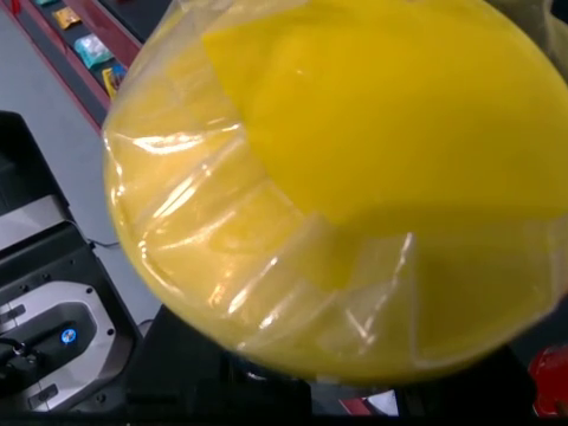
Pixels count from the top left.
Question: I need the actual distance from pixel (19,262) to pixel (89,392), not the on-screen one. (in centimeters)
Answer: 18 centimeters.

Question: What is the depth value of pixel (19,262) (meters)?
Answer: 0.46 meters.

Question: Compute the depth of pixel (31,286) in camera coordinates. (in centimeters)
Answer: 46 centimeters.

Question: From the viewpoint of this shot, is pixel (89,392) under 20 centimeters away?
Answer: No.

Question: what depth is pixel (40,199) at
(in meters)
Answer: 0.50 meters.

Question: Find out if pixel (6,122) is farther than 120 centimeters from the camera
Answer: No.

